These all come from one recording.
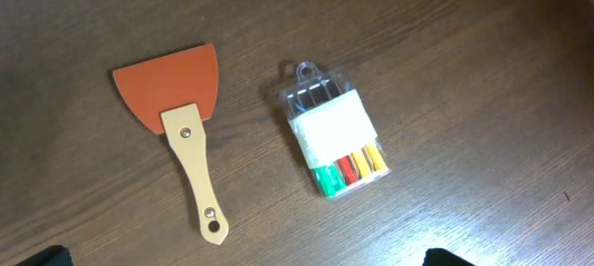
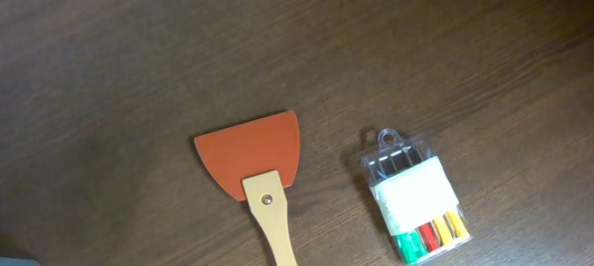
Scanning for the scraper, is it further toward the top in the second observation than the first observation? no
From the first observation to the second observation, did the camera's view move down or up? up
